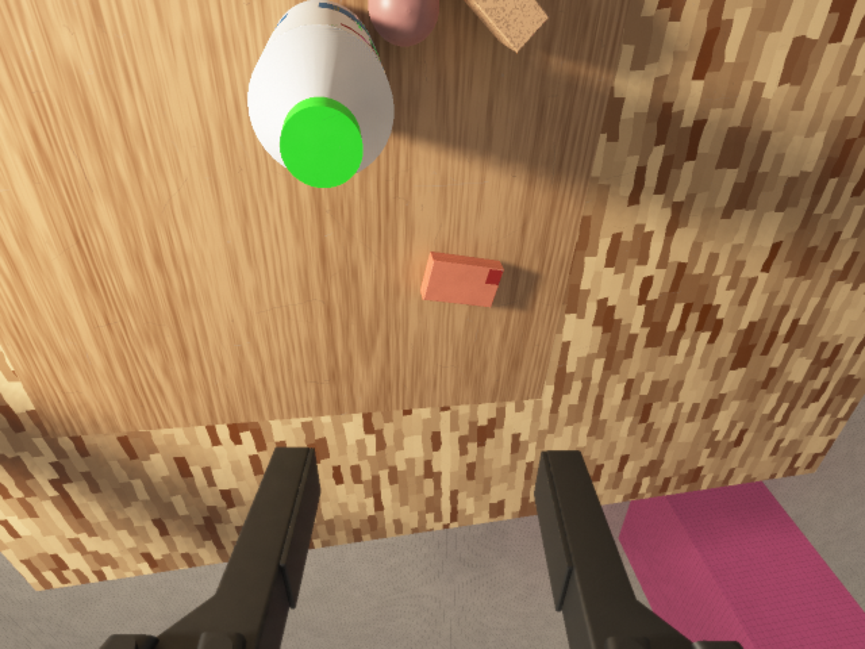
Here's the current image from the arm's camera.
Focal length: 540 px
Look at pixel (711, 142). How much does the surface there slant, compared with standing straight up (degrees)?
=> 90 degrees
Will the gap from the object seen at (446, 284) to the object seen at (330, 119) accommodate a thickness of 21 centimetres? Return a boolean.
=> False
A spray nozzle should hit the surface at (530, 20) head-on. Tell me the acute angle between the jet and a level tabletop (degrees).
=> 90 degrees
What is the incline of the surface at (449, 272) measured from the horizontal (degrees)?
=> 0 degrees
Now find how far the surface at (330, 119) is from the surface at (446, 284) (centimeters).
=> 24 centimetres
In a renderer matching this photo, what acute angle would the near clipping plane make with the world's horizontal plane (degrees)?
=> 37 degrees
